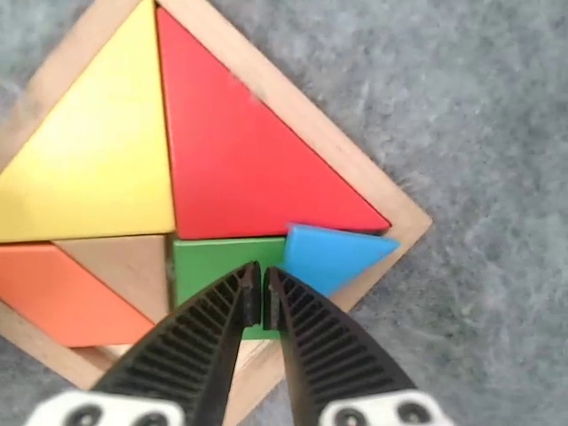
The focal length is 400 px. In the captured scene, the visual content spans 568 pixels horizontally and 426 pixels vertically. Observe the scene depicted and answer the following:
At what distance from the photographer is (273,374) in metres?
0.144

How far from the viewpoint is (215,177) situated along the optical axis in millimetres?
129

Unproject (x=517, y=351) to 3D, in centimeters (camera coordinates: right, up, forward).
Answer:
(9.3, -5.6, 15.8)

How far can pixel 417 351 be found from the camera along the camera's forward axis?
0.156 m

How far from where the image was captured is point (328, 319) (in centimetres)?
10.3

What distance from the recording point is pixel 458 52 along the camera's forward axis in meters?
0.137

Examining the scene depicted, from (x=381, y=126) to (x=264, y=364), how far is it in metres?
0.093

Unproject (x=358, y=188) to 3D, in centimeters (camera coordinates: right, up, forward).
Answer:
(2.6, 0.7, 13.3)

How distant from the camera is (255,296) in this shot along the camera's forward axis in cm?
11.9

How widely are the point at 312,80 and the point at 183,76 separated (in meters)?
0.042

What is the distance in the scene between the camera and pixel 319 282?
13.7 centimetres

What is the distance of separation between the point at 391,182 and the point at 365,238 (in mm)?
21

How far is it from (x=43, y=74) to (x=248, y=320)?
0.096 meters

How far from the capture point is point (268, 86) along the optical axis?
0.412ft

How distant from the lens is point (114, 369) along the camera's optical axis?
3.36 inches

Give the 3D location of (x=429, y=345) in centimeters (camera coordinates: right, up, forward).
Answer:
(5.8, -5.3, 15.6)

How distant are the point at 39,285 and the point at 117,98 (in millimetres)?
67

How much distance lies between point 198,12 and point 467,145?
100 millimetres

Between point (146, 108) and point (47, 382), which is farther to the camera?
point (47, 382)

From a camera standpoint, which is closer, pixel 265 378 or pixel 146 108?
pixel 146 108
